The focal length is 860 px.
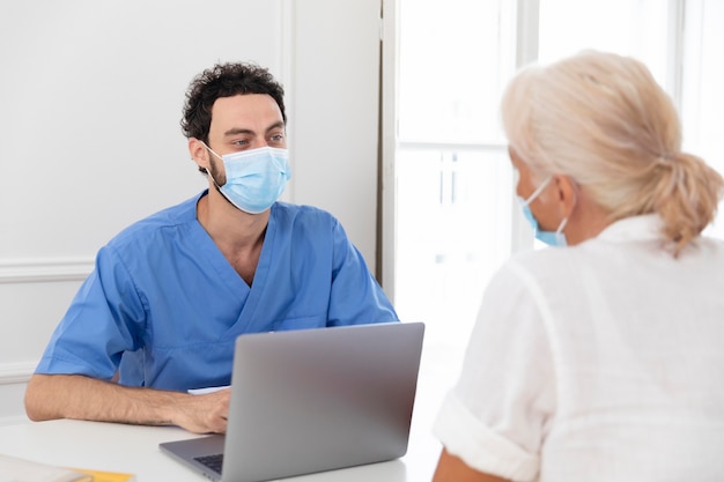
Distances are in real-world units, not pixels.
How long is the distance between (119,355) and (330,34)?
52.5 inches

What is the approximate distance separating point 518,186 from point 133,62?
1619mm

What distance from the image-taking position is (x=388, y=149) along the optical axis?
9.03ft

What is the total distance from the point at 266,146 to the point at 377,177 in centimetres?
93

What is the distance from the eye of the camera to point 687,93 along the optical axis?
3.60 metres

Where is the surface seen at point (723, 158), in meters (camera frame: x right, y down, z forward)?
(1.50, -0.34, 3.57)

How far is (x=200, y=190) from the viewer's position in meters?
2.47

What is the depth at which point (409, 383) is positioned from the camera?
4.36 ft

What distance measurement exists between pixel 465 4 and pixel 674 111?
2.16m

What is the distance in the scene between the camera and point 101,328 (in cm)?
166

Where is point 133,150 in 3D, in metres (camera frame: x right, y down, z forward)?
(-0.63, -0.25, 2.40)

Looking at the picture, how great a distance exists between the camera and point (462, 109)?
308cm

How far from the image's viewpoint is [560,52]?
3.34 m

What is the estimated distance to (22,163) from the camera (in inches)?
88.7

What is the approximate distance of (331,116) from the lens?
8.89ft

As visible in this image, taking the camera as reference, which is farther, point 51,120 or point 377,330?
point 51,120

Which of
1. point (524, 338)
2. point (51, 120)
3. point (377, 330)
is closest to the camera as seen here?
point (524, 338)

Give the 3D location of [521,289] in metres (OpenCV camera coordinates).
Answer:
(0.17, 0.05, 0.90)

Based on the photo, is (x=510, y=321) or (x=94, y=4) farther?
(x=94, y=4)

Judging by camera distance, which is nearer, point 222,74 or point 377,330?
point 377,330

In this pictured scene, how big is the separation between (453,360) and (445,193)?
0.60m

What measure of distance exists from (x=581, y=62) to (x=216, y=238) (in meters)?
1.10

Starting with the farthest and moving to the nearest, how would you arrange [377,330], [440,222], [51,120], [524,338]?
[440,222] → [51,120] → [377,330] → [524,338]
